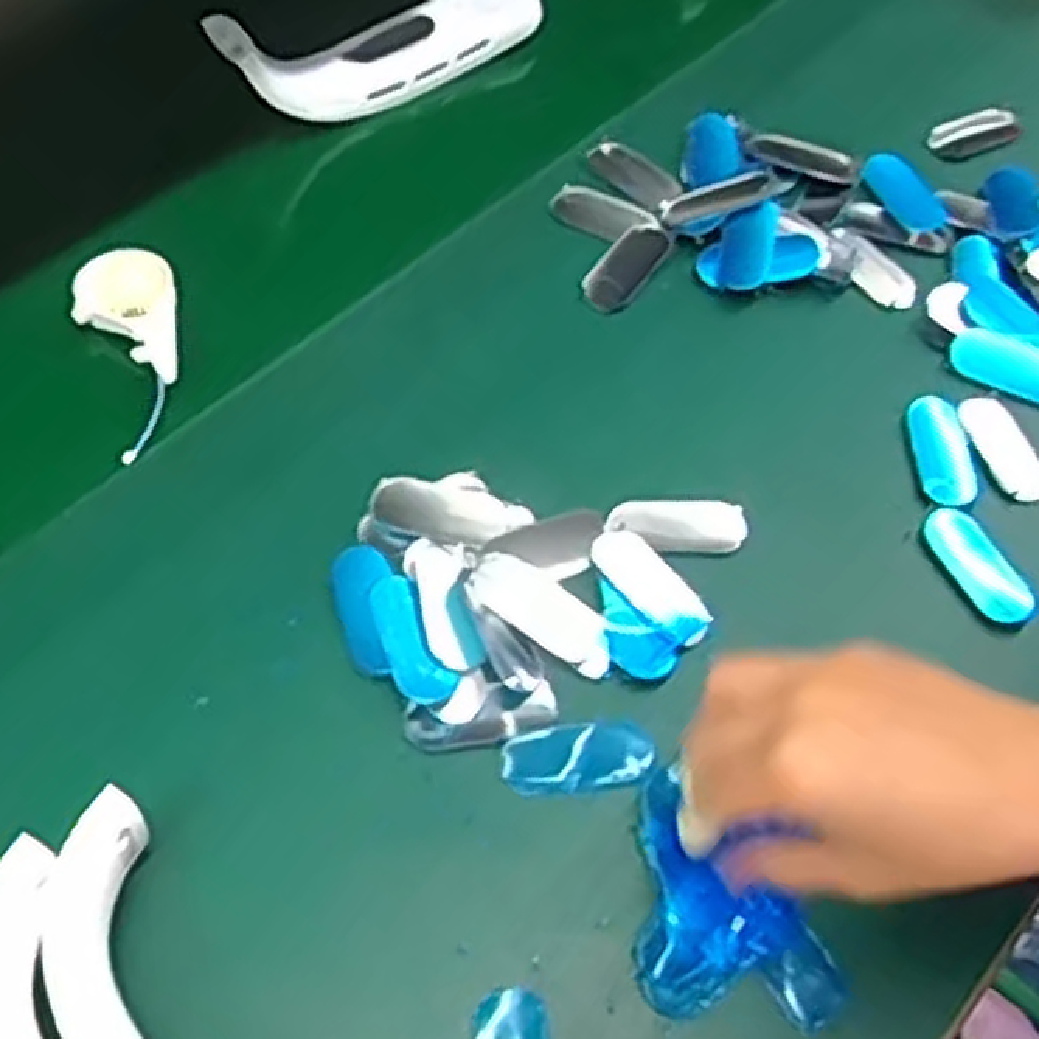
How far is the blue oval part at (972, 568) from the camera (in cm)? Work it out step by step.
Edges: (931, 511), (1026, 624)
Physical size ≈ 6.3 cm
Size in pixels = √((1026 − 931)² + (624 − 511)²) = 148 px
Focal length ≈ 1180 px
Distance from the camera = focal length × physical size / size in pixels = 1180 × 6.3 / 148 = 50.2 cm
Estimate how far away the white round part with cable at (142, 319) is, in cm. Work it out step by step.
Edges: (123, 247), (127, 465)
Physical size ≈ 10.0 cm
Size in pixels = √((127 − 123)² + (465 − 247)²) = 218 px
Distance from the camera = focal length × physical size / size in pixels = 1180 × 10.0 / 218 = 54.1 cm
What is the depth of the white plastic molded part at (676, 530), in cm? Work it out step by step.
Edges: (605, 526), (748, 526)
Physical size ≈ 6.1 cm
Size in pixels = 748 − 605 = 143 px
Distance from the camera = focal length × physical size / size in pixels = 1180 × 6.1 / 143 = 50.3 cm
